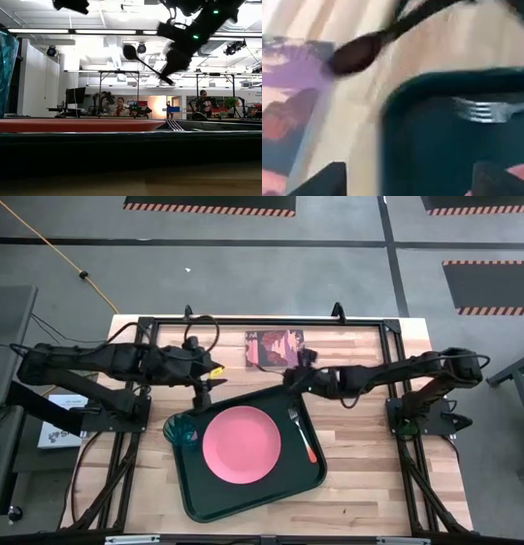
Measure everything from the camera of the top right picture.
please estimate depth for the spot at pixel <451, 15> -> 52.8 centimeters.
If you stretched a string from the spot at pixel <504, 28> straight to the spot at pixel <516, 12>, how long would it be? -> 22.0 centimeters.
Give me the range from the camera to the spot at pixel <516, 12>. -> 29.7 centimeters.
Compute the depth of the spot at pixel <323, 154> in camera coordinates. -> 42.6 centimeters.
